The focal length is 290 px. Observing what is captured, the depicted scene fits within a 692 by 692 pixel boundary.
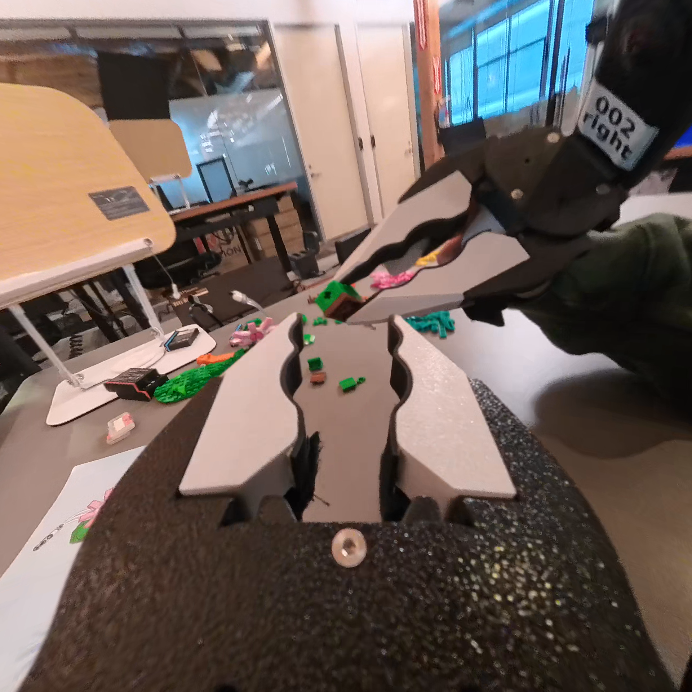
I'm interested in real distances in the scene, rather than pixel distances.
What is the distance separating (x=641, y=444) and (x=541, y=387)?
72 millimetres

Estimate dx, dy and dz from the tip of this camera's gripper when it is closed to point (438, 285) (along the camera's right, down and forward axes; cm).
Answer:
(4.9, -1.7, 0.3)

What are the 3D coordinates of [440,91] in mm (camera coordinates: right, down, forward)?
(1031, -2783, 3177)

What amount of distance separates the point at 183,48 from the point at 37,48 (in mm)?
1192

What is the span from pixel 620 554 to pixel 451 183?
0.216 meters

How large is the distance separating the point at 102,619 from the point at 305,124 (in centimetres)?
477.9

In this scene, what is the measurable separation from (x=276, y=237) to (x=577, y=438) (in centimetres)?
220.8

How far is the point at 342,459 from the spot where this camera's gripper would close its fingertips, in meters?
0.133

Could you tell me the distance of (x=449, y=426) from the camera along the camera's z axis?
77mm

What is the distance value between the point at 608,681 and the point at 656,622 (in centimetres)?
15.5

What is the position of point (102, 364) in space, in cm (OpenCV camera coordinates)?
(-41.5, 3.1, 49.6)

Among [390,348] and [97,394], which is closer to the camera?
[390,348]

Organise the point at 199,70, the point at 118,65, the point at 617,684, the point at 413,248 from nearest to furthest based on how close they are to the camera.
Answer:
1. the point at 617,684
2. the point at 413,248
3. the point at 118,65
4. the point at 199,70

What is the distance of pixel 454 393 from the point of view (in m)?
0.087

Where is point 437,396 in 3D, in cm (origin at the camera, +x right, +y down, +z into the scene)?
(2.7, 1.5, 8.6)

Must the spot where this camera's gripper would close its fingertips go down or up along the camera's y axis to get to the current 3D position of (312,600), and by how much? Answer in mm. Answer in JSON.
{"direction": "down", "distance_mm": 53}

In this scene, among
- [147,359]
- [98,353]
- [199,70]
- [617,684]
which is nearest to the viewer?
[617,684]

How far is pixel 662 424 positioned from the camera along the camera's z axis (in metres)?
0.201

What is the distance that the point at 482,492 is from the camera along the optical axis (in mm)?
62

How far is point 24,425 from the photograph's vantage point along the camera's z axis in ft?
1.268

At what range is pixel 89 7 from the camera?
247.7 cm

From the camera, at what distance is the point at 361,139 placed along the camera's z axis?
13.764 feet

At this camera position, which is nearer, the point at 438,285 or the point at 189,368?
the point at 438,285

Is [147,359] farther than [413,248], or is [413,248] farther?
[147,359]

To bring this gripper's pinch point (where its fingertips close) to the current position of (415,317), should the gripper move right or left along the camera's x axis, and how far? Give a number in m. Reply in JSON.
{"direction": "right", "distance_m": 0.093}

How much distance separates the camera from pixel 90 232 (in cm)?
40.2

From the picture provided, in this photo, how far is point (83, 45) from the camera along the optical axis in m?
2.590
